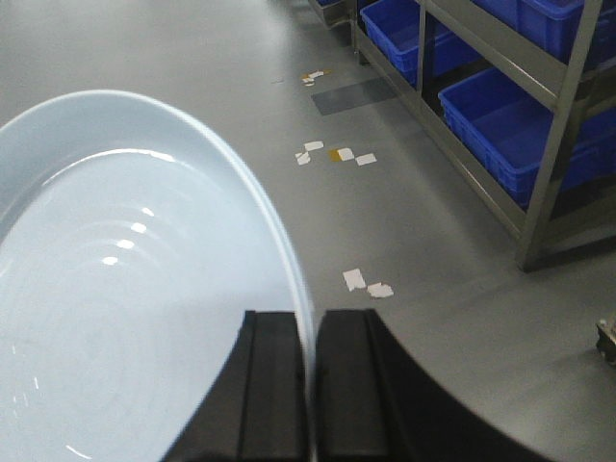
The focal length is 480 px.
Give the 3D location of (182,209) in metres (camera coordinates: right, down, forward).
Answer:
(-0.047, -0.003, 0.180)

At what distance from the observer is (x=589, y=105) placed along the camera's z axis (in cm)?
94.8

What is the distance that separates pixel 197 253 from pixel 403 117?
1.871 metres

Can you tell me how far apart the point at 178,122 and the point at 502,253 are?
1389 mm

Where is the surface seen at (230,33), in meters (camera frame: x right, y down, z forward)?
(-0.466, -1.103, 2.906)

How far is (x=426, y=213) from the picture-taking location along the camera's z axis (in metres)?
1.545

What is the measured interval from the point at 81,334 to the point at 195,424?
0.126 metres

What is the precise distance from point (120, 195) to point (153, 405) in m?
0.080

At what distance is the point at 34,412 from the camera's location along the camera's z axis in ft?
0.610

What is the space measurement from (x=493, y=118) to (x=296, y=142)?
740 mm

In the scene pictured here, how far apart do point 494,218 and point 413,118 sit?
59.4cm

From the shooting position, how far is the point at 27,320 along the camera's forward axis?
19.6 centimetres

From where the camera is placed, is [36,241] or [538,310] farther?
[538,310]

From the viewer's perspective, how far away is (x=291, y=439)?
0.080m

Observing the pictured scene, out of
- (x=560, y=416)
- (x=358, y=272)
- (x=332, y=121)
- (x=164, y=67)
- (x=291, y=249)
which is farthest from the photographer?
(x=164, y=67)

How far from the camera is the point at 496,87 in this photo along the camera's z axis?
64.02 inches

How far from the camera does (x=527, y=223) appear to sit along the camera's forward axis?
4.355 feet

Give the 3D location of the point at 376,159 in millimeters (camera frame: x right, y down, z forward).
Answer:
(250, -210, 1756)

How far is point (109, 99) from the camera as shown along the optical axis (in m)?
0.173

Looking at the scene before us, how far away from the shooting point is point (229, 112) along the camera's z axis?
7.181ft

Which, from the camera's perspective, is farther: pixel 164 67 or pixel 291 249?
pixel 164 67

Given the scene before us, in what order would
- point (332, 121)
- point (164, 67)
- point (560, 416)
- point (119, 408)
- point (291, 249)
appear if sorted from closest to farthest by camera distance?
point (291, 249) → point (119, 408) → point (560, 416) → point (332, 121) → point (164, 67)

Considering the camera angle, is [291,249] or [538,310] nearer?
[291,249]
